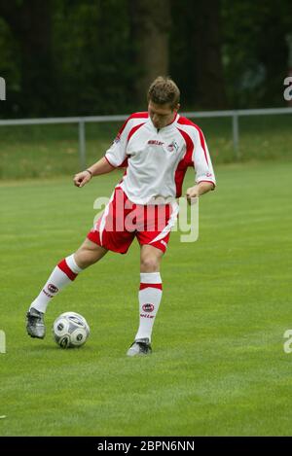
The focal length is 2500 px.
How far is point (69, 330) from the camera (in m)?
18.89
